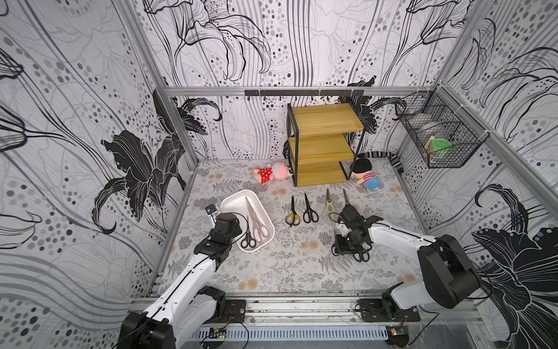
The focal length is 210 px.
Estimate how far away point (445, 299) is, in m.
0.440
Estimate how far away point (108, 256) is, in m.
0.679
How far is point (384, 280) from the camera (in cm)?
81.8
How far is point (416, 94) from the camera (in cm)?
93.2
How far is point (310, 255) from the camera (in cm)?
88.6
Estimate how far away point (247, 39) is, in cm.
80.1
